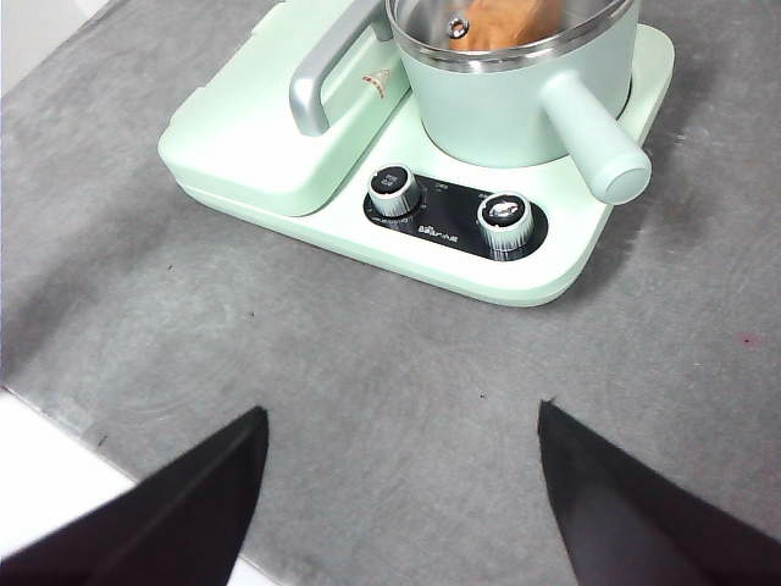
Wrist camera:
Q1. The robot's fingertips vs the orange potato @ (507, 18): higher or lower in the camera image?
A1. Lower.

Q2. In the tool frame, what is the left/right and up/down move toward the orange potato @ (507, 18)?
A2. 64 mm right, 105 mm up.

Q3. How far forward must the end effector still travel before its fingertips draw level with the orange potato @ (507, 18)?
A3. 269 mm.

